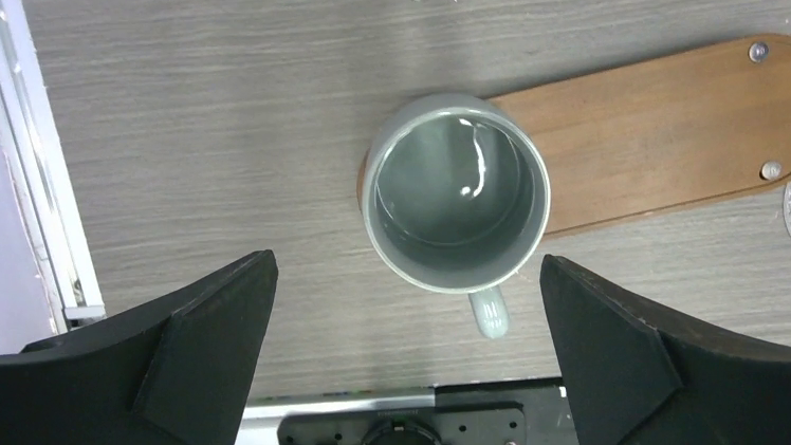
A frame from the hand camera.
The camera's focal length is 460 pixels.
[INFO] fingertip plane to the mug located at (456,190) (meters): 0.121
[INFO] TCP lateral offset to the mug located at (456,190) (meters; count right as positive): 0.031
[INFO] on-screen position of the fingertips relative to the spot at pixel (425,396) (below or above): above
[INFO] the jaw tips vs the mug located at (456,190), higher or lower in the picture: lower
